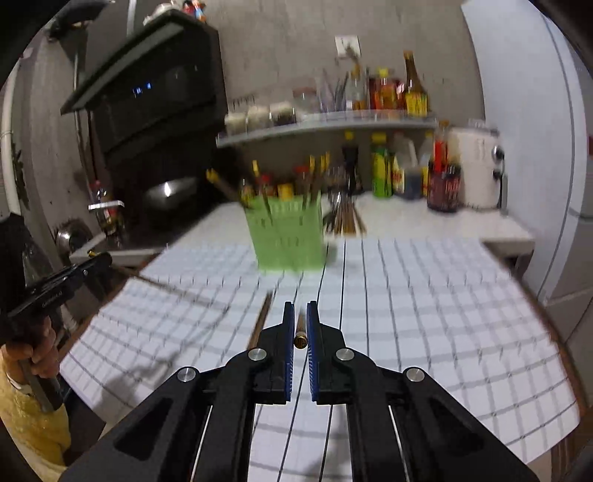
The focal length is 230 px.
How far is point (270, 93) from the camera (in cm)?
74.1
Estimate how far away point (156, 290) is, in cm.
45.6
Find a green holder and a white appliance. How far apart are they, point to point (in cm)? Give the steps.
Green holder: pixel (289, 241), depth ≈ 43.1 cm
White appliance: pixel (472, 146), depth ≈ 51.5 cm
Gap across the image ≈ 66.0 cm
Depth gap = 51.5 - 43.1 = 8.4 cm
Straight-line distance = √(gap across the image² + depth gap²) = √(66.0² + 8.4²) = 66.5 cm
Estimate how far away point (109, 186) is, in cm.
103.3
